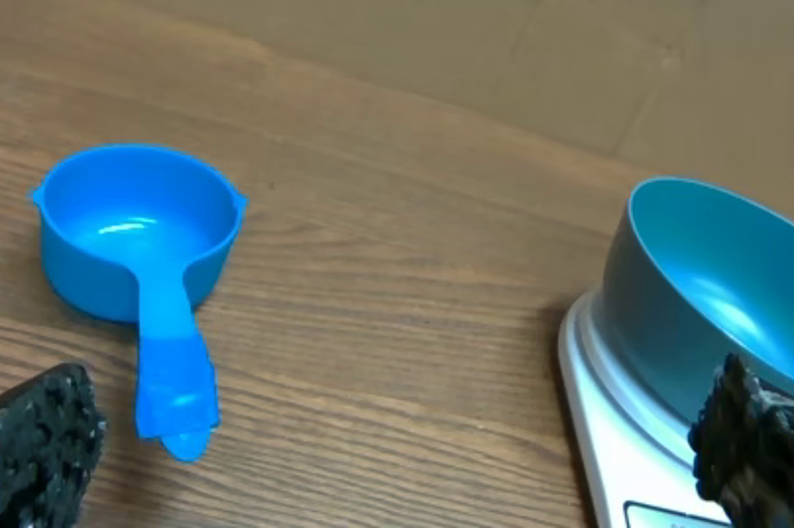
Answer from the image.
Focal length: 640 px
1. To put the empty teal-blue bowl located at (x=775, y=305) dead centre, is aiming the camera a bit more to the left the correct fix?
no
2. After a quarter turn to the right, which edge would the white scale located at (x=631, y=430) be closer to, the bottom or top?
bottom
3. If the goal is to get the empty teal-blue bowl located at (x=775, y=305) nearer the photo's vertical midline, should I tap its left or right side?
right
